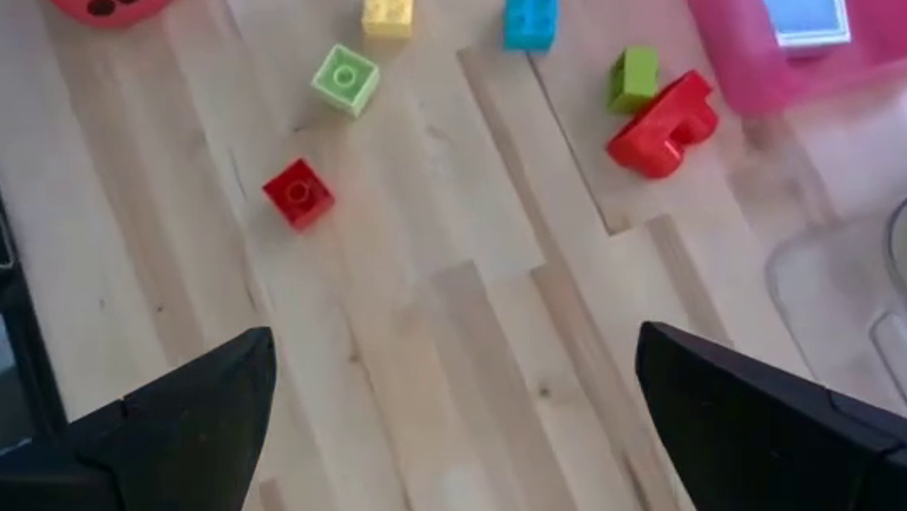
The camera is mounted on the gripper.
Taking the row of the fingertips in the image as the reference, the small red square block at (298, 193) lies above it.
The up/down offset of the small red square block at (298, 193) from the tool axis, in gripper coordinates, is 24 mm down.
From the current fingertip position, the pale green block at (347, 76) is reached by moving 56 mm to the left, 44 mm up and 272 mm forward.
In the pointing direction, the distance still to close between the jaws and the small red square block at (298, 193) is 235 mm.
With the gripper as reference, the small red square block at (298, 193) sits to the left.
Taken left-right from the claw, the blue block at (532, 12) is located 63 mm to the right.
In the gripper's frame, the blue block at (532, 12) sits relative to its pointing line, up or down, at 83 mm up.
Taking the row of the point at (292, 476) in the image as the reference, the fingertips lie above it.
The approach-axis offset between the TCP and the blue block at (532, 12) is 288 mm.
